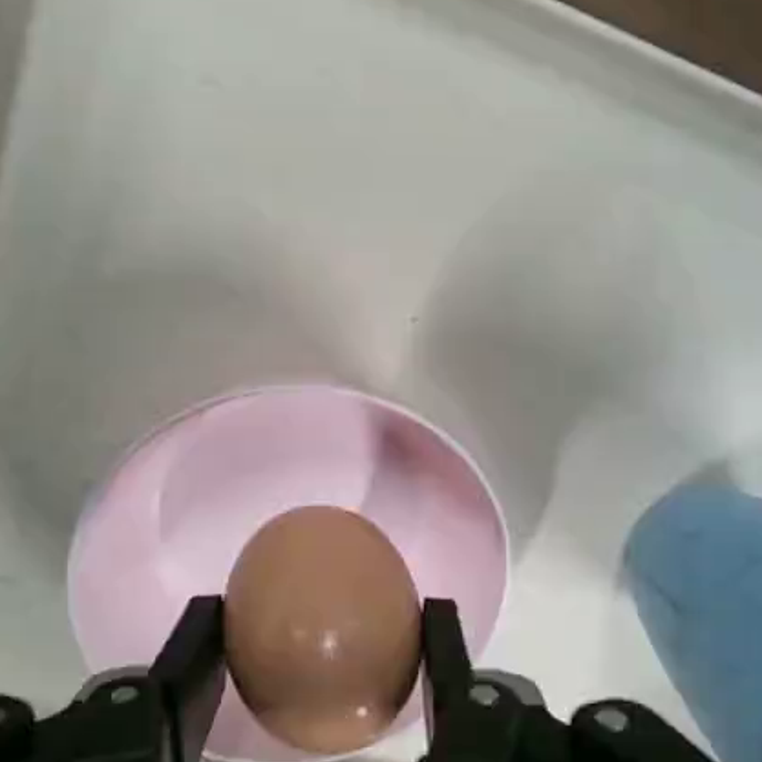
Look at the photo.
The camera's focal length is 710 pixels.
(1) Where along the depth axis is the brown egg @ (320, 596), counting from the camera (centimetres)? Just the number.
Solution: 13.0
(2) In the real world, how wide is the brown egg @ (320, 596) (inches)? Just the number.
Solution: 1.5
